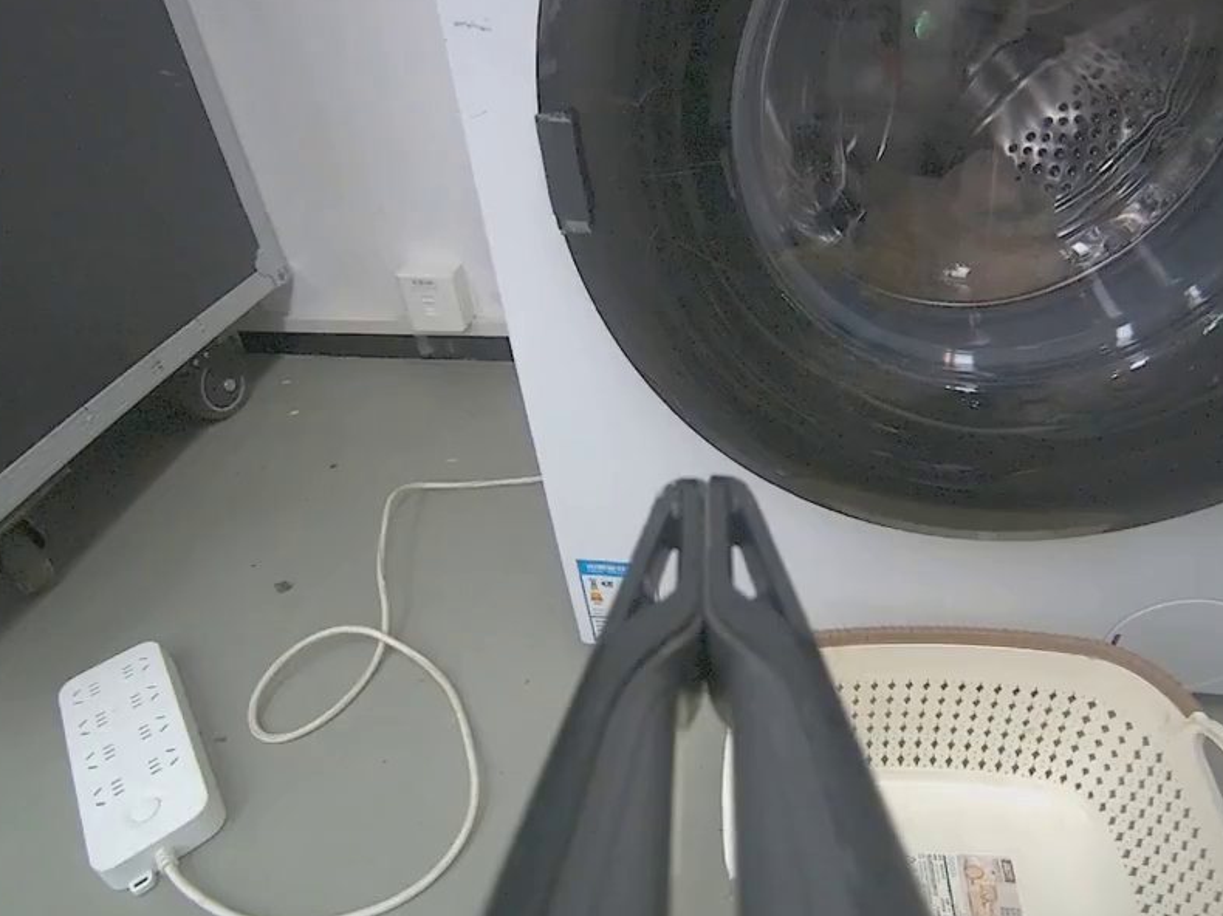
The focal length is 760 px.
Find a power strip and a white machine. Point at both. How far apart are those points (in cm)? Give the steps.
Power strip: pixel (144, 791), depth ≈ 61.8 cm
White machine: pixel (1039, 229), depth ≈ 44.9 cm
Difference in the image plane ≈ 79.5 cm
Depth difference = 61.8 - 44.9 = 16.9 cm
Straight-line distance = sqrt(difference in the image plane^2 + depth difference^2) = sqrt(79.5^2 + 16.9^2) = 81.3 cm
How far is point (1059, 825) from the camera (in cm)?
57.1
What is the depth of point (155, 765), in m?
0.639
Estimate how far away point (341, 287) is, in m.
1.188
